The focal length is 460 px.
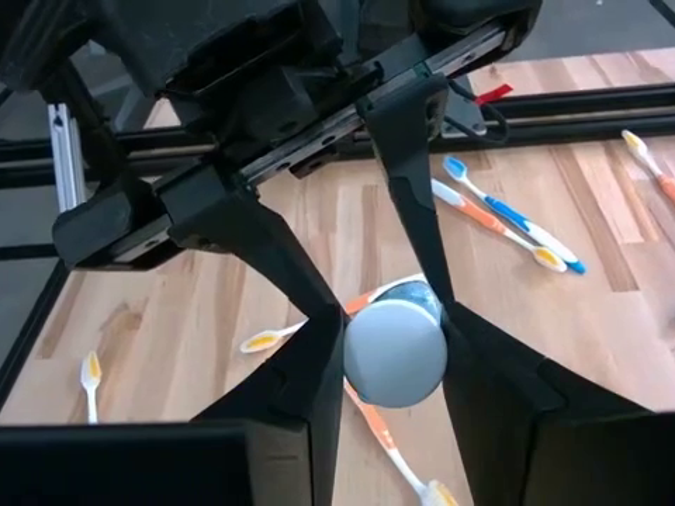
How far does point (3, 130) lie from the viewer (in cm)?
242.2

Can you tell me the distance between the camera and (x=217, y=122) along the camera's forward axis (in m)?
0.157

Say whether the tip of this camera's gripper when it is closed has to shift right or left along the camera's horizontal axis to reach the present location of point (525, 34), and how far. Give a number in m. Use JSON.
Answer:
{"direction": "right", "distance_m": 0.055}

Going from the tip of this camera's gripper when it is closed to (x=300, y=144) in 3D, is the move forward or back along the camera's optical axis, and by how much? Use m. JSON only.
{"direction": "forward", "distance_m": 0.061}

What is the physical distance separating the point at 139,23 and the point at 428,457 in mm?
310

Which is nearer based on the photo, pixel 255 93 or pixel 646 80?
pixel 255 93

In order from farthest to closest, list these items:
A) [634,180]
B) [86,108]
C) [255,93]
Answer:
1. [86,108]
2. [634,180]
3. [255,93]

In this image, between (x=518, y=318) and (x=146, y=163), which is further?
(x=146, y=163)

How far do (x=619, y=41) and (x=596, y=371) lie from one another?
2.532 metres

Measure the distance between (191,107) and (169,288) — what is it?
336mm

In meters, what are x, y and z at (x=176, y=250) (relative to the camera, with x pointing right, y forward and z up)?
(-0.073, 0.210, 0.001)

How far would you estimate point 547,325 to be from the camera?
37.1 cm

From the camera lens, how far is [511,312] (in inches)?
15.08

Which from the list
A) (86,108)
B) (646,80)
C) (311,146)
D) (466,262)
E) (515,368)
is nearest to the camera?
(515,368)

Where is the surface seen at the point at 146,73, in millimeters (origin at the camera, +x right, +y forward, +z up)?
(-44, 108, 42)

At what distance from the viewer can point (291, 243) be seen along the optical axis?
6.77 inches

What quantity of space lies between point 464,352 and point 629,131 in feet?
1.751

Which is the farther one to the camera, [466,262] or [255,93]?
[466,262]

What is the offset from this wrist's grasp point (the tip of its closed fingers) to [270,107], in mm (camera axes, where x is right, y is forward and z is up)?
(-36, 40, 65)

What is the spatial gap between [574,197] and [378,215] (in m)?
0.201

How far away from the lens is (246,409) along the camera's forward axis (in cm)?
6.1

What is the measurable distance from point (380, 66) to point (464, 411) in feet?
0.401

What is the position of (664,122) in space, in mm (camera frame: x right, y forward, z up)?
(366, 492, 146)

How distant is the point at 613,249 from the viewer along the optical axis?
0.409m

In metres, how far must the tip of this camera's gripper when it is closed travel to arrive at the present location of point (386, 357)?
0.015

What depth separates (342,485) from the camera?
31.6cm

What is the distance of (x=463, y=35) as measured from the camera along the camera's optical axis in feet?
0.507
